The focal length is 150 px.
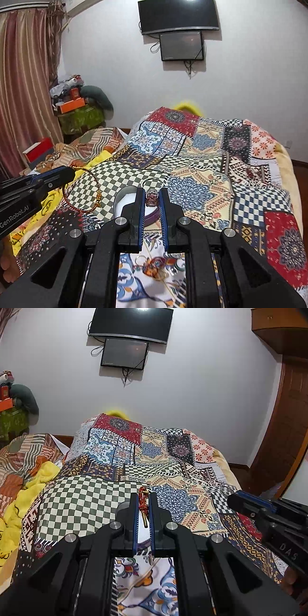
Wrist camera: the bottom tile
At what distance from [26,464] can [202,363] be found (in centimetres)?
173.3

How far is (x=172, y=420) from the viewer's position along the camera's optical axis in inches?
59.48

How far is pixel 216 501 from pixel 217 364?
60.17 inches

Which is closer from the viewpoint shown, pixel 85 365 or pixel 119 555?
pixel 119 555

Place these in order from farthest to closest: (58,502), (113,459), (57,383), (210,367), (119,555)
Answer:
(210,367)
(57,383)
(113,459)
(58,502)
(119,555)

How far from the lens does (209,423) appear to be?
5.212ft

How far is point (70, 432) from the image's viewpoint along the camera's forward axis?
1.377 meters

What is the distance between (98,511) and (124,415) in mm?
1250

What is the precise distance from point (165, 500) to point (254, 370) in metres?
2.012

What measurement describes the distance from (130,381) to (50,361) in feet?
2.910

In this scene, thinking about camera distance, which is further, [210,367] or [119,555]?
[210,367]

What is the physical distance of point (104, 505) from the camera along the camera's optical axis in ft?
0.970

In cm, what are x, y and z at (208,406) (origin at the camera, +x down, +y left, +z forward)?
(-61.6, -62.3, 147.5)

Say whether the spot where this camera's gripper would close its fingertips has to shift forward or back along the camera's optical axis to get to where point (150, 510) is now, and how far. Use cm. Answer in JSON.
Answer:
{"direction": "back", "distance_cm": 3.2}

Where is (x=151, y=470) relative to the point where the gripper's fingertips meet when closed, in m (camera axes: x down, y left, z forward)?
(-0.005, 0.001, 0.378)

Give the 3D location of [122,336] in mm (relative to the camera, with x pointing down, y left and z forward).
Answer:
(-1112, 254, 907)

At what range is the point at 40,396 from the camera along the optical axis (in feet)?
3.502

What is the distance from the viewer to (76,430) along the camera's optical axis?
137.7 cm

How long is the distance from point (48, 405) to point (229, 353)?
207.9cm

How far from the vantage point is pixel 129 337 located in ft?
3.066

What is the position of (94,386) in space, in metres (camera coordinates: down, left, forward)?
(-0.732, 0.559, 1.179)

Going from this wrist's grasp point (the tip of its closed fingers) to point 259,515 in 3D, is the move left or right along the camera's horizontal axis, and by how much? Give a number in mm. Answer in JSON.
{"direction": "right", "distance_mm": 111}

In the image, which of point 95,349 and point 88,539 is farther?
point 95,349

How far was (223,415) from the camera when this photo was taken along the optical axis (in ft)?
5.095

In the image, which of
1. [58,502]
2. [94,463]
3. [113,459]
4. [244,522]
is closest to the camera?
[58,502]

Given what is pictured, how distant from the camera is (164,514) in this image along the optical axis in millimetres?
95

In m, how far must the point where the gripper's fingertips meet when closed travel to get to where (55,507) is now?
0.236
